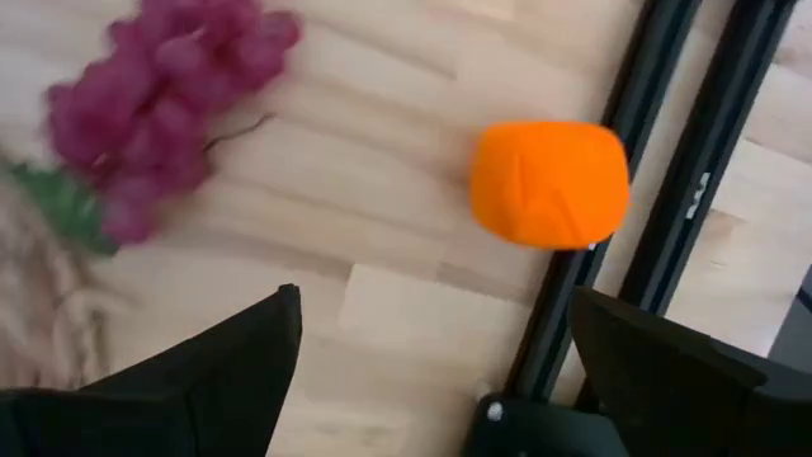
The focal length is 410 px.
The orange seen at [550, 182] is roughly 7 cm across.
The grapes seen at [159, 109] and the orange seen at [550, 182] sit about 16 cm from each other.
